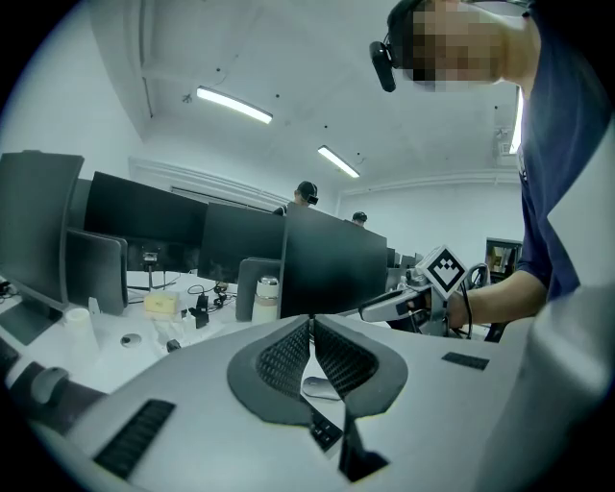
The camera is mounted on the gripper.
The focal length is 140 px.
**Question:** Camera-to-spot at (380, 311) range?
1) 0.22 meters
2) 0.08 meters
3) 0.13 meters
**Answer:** 1

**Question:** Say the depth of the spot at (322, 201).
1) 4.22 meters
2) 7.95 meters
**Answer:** 1

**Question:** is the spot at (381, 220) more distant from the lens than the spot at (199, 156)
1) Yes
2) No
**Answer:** 1

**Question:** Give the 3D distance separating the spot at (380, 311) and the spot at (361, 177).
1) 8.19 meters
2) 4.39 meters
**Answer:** 2

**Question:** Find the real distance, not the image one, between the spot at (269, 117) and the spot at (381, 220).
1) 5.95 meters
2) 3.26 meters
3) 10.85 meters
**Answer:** 2

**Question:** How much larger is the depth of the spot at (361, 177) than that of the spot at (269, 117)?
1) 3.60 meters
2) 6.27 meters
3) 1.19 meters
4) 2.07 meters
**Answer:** 4

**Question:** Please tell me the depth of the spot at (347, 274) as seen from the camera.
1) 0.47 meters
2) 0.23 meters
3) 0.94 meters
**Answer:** 1

